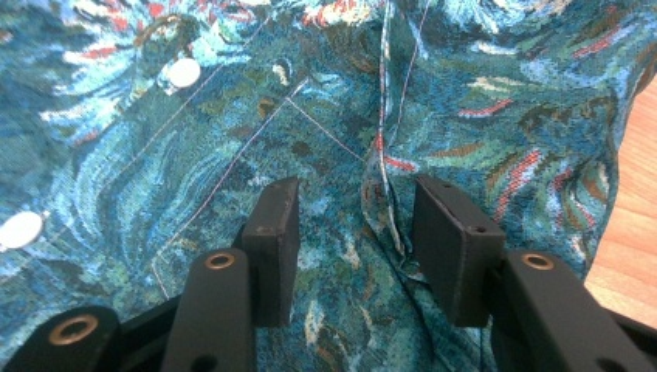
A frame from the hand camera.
| the spot at (x=318, y=27) z-depth | 144 millimetres |
| deeper of the spot at (x=372, y=48) and the spot at (x=560, y=188) | the spot at (x=372, y=48) |
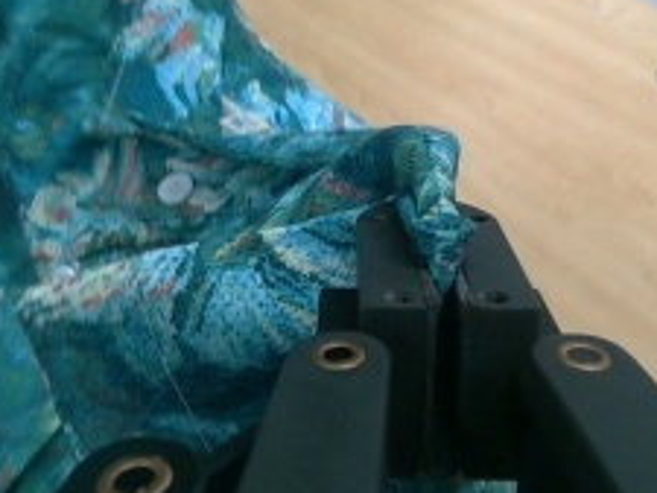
| the spot at (x=246, y=293) z-depth | 95 millimetres |
| deeper of the spot at (x=267, y=246) and the spot at (x=518, y=13) | the spot at (x=518, y=13) |
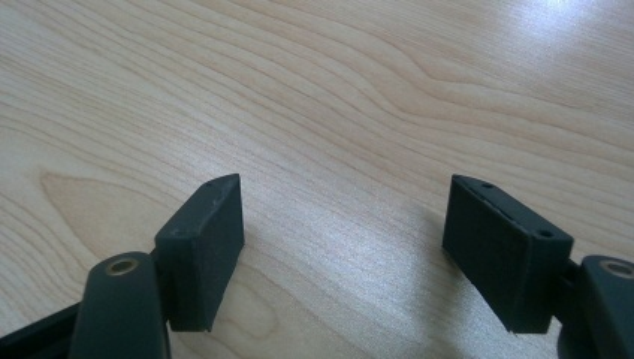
| the spot at (x=399, y=102) z-depth | 136 millimetres |
| deeper of the spot at (x=26, y=274) and the spot at (x=522, y=299) | the spot at (x=26, y=274) |
